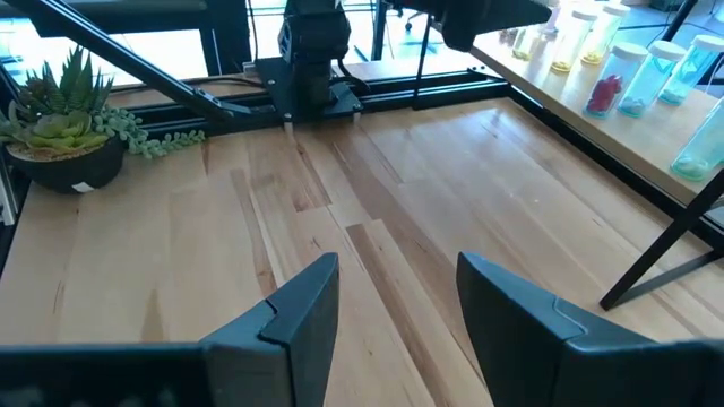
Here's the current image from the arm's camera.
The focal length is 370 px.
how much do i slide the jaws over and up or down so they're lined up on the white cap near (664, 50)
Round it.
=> right by 24 centimetres; up by 7 centimetres
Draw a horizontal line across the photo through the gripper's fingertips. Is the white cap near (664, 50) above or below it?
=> above
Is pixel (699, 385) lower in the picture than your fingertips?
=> yes
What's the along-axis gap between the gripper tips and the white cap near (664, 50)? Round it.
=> roughly 24 centimetres
